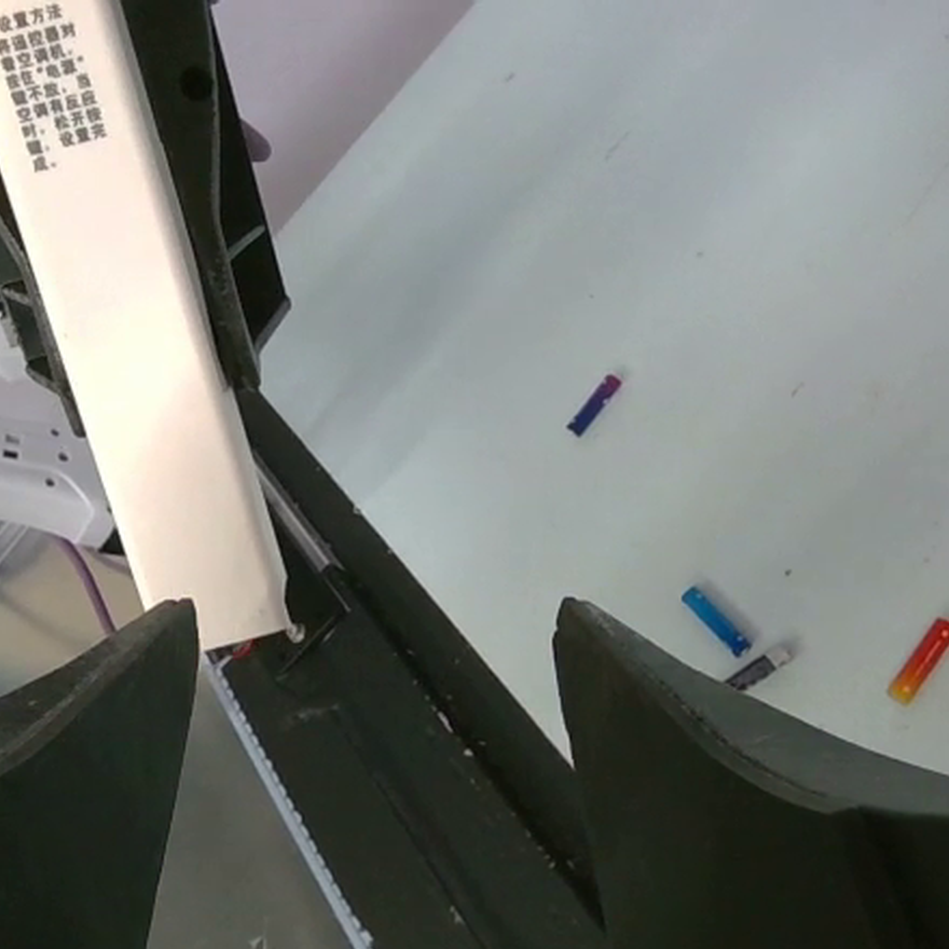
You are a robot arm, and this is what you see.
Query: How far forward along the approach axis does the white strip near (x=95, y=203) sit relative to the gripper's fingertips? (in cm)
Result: The white strip near (x=95, y=203) is 6.5 centimetres ahead.
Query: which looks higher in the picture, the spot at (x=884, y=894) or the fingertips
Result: In the picture, the fingertips appear higher than the spot at (x=884, y=894).
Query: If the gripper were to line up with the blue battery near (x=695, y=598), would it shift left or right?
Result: The blue battery near (x=695, y=598)? right.
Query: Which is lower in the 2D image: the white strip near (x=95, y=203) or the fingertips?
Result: The fingertips are lower in the 2D image.
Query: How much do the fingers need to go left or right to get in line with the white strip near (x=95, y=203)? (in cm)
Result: That's 5.2 centimetres left.
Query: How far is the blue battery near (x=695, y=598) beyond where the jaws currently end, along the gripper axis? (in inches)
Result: Looks like 6.8 inches.
